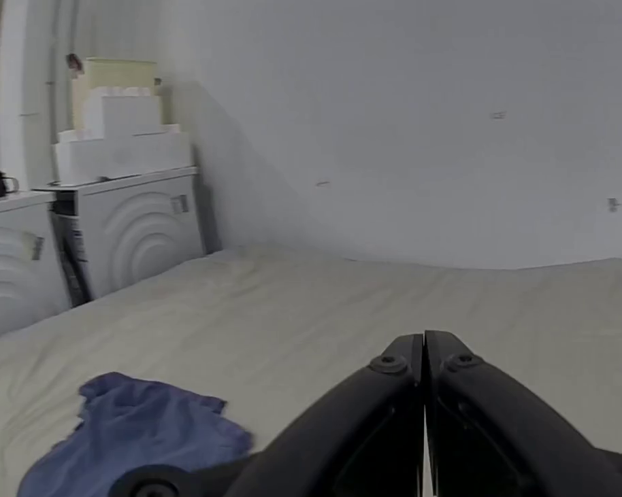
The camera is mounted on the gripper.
How far from the camera would you say the surface at (x=469, y=98) is? Give it in centimetres. 101.8
what depth is the surface at (x=149, y=207) at
Give it in centimetres. 146.7
Which of the surface at (x=416, y=63) or the surface at (x=329, y=354) is the shorter distance from the camera? surface at (x=329, y=354)
The surface at (x=329, y=354) is how far from the surface at (x=469, y=98)? Give it in centimetres. 82.8
Determine the distance from the surface at (x=503, y=22) to the surface at (x=482, y=83). Give it in centimetres. 20.3
What depth does the camera see the surface at (x=482, y=83) at? Give it in centimetres. 98.3
What distance separates the surface at (x=554, y=253) from the camera? Give it in centimetres. 100.4
Estimate how far from the lens the surface at (x=503, y=22) is. Give it in centimetres. 88.7
